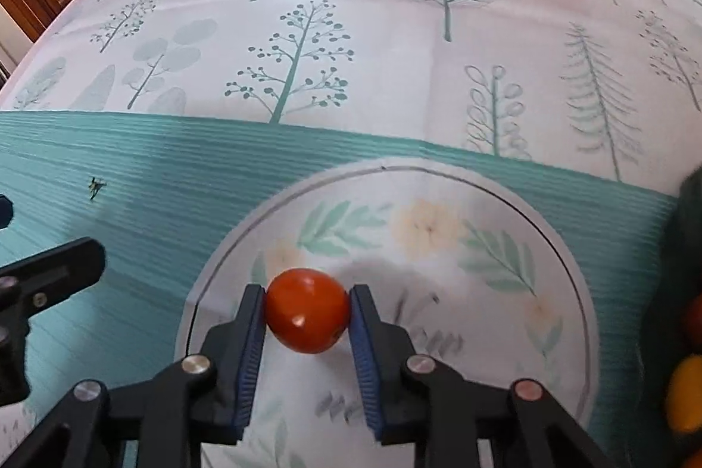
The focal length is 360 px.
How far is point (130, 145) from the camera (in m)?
0.232
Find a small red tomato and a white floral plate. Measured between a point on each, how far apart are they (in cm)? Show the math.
Small red tomato: pixel (306, 305), depth ~ 10.6 cm
White floral plate: pixel (458, 262), depth ~ 15.4 cm
Difference across the image ~ 7.0 cm
Depth difference = 15.4 - 10.6 = 4.8 cm
Total distance = sqrt(difference across the image**2 + depth difference**2) = sqrt(7.0**2 + 4.8**2) = 8.5 cm
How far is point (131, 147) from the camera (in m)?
0.232
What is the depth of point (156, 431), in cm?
5.1
